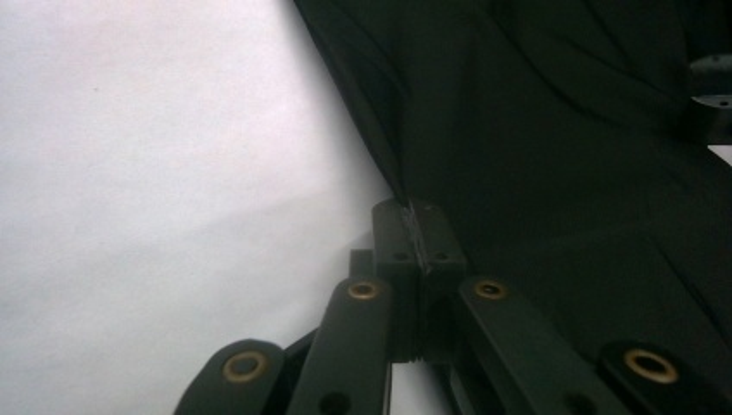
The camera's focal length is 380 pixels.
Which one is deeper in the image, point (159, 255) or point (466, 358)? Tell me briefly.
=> When point (466, 358) and point (159, 255) are compared by camera distance, the farther is point (159, 255).
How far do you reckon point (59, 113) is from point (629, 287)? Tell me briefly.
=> Point (629, 287) lies at a distance from point (59, 113) of about 0.200 m.
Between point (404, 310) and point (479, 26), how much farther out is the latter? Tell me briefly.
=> Compared with point (404, 310), point (479, 26) is farther from the lens by 0.077 m.
